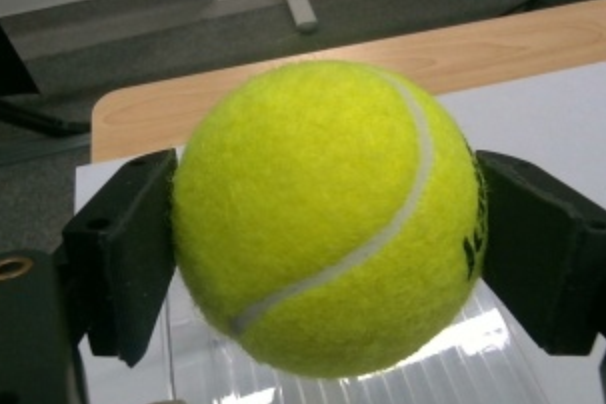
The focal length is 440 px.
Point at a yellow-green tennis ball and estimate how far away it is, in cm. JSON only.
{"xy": [327, 213], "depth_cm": 7.8}
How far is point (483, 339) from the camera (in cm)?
22.1
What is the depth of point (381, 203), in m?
0.078
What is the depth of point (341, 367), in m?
0.088
